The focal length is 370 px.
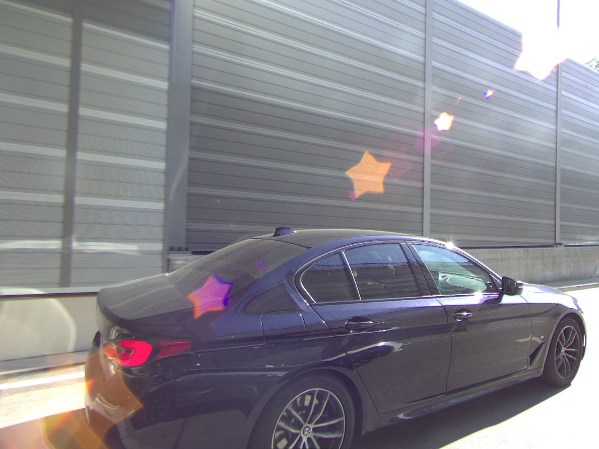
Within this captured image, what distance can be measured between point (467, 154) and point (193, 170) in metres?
6.04

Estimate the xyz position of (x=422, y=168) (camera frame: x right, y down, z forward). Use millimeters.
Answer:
(2531, -1110, 7531)

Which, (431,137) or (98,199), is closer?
(98,199)

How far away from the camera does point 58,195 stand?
4.27 m

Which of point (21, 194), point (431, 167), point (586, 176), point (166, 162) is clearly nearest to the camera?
point (21, 194)

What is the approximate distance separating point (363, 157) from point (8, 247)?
17.5 feet

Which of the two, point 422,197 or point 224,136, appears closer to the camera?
point 224,136

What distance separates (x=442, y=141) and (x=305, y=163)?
3.46m

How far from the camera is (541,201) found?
9.70 meters

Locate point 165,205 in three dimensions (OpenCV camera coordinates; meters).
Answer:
(-1.73, -0.23, 4.82)

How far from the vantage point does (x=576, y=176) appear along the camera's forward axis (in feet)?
34.6

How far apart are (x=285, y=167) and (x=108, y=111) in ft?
8.60

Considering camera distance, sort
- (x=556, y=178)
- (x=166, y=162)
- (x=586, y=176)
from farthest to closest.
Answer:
(x=586, y=176)
(x=556, y=178)
(x=166, y=162)

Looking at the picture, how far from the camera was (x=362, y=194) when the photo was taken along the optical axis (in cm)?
678

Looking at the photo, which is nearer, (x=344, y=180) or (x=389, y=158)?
(x=344, y=180)

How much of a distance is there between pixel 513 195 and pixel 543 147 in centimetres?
192

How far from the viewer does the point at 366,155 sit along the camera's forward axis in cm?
681

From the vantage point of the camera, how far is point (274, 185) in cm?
596

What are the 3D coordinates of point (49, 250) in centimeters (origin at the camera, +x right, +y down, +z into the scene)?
(-281, 28, 420)

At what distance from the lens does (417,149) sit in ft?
24.7

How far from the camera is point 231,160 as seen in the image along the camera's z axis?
5628mm

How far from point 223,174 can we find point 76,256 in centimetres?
216

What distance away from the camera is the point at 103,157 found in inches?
176
